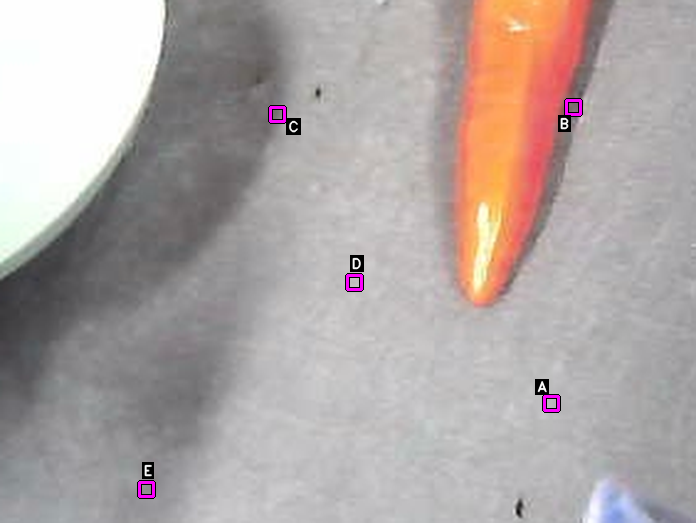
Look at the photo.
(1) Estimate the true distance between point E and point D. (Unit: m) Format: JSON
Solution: {"value_m": 0.098}
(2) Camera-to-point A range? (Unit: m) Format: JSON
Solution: {"value_m": 0.353}
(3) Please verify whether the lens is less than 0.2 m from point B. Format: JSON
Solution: {"value": false}
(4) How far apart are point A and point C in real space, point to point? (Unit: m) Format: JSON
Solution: {"value_m": 0.143}
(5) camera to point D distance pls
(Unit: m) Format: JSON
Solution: {"value_m": 0.379}
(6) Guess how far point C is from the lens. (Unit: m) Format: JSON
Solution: {"value_m": 0.408}
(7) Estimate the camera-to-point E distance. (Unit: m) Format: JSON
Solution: {"value_m": 0.362}
